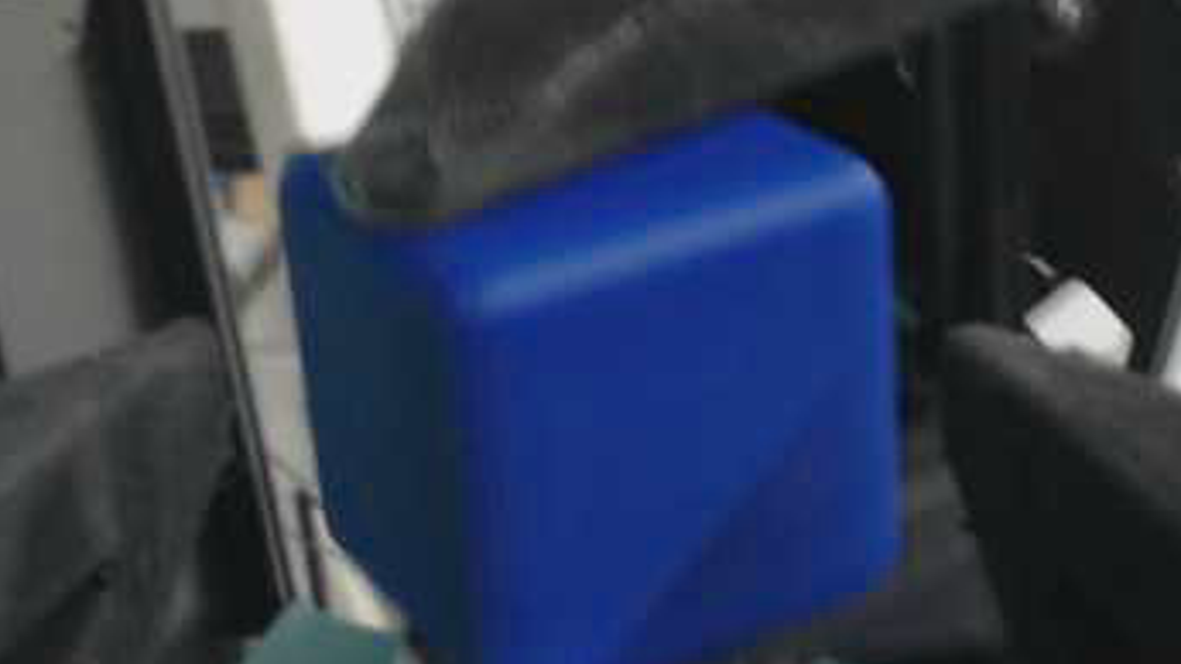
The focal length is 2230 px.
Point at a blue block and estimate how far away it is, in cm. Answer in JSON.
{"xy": [604, 398], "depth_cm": 16.7}
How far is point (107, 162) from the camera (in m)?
0.743
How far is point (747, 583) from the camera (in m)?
0.179
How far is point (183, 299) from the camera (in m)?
0.778
